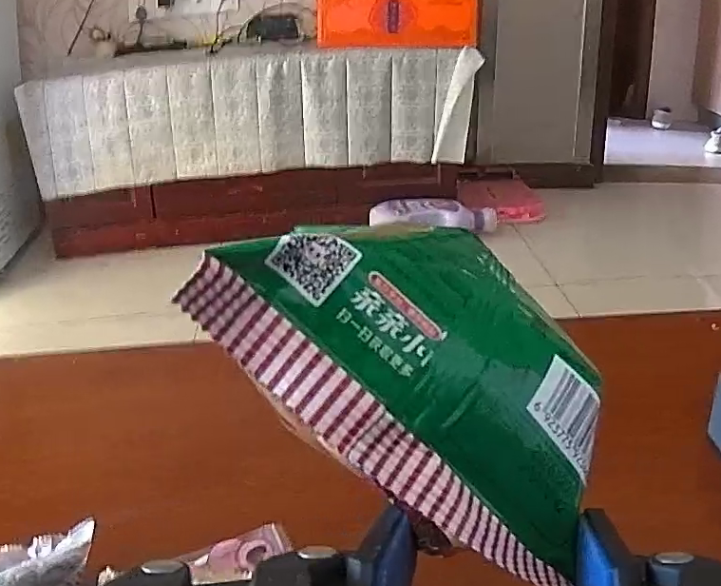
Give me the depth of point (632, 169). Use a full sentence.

From the viewpoint of this photo, point (632, 169) is 250.6 centimeters away.

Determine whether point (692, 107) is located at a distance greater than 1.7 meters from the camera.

Yes.

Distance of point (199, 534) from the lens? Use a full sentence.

Measured from the camera, point (199, 534) is 32.9 centimeters away.

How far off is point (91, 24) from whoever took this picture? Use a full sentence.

Along the camera's viewing axis, point (91, 24) is 204.9 centimeters out.

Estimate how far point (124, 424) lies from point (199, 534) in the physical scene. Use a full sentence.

The vector from point (199, 534) to point (124, 424) has a length of 11.2 centimeters.

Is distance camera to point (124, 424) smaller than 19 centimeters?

No.

